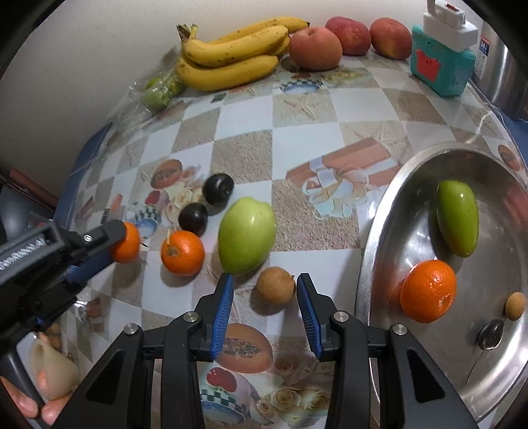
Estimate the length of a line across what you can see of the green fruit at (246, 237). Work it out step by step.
Physical size ≈ 3.6 cm
Edge pixels: (219, 227), (271, 247)
Apparent size = √((271 − 219)² + (247 − 227)²) = 56 px
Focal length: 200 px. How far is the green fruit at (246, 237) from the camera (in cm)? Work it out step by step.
Distance from the camera = focal length × physical size / apparent size = 200 × 3.6 / 56 = 12.9 cm
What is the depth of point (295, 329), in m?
0.125
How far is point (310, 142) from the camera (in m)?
0.168
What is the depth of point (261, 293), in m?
0.124
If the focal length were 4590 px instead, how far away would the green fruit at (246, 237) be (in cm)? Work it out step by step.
Distance from the camera = focal length × physical size / apparent size = 4590 × 3.6 / 56 = 295.1 cm
